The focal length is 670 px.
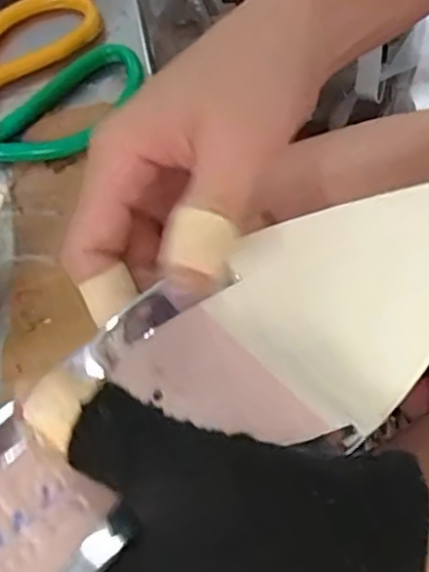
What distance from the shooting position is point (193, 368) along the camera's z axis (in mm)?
224

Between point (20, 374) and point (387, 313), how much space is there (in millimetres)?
192

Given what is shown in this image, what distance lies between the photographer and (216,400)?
0.221m

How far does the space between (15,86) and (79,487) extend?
0.270 m

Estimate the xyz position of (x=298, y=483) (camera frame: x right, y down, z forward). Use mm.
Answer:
(23, 52, 184)

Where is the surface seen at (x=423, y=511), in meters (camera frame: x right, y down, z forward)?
(0.057, 0.060, 0.184)

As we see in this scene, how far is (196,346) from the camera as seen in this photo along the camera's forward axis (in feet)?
0.739

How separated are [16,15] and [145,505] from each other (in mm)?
317

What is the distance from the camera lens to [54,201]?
0.361m

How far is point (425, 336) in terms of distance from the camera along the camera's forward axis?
0.718 feet

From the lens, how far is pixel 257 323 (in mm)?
227

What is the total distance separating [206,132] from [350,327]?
81 millimetres

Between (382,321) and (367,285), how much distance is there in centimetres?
1.3

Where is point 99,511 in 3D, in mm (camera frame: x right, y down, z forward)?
(-29, 59, 190)

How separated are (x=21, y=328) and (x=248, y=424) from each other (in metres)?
0.162

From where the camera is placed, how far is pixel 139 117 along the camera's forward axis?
22.2cm

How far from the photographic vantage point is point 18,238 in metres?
0.359

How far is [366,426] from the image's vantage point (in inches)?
8.43
